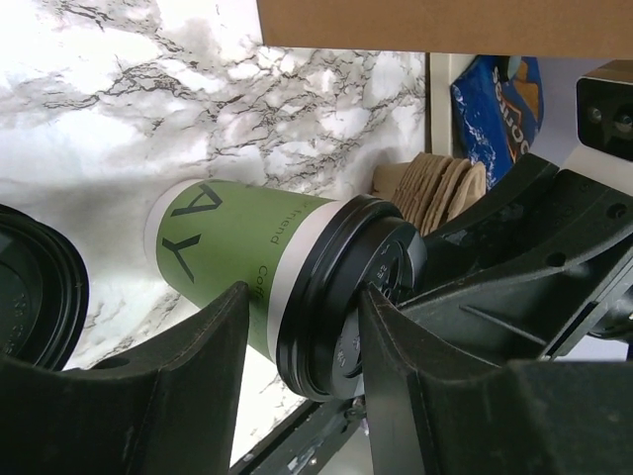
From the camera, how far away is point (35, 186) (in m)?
0.15

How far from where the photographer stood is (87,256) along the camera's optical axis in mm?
179

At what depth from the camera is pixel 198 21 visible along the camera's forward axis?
18.9 centimetres

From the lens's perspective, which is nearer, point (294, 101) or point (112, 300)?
point (112, 300)

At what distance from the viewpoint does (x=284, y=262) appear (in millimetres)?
142

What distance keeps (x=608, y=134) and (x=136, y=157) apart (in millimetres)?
242

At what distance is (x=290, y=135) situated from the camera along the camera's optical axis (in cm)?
27.0

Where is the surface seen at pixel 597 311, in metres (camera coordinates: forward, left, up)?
(0.186, -0.136, -0.034)

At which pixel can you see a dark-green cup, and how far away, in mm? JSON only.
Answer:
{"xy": [227, 252], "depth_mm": 159}

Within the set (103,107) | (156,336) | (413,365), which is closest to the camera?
(413,365)

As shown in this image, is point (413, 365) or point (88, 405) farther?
point (413, 365)

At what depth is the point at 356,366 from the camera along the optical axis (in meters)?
0.16

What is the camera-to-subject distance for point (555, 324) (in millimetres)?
183

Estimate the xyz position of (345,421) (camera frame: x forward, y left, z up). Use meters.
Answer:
(0.540, -0.037, -0.250)

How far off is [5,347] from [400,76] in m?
0.37

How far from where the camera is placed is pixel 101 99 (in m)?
0.16

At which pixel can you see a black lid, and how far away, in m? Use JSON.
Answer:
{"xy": [346, 297], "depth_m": 0.135}

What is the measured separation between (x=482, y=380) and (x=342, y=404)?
51.5 cm

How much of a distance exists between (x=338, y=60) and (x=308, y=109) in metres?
0.05
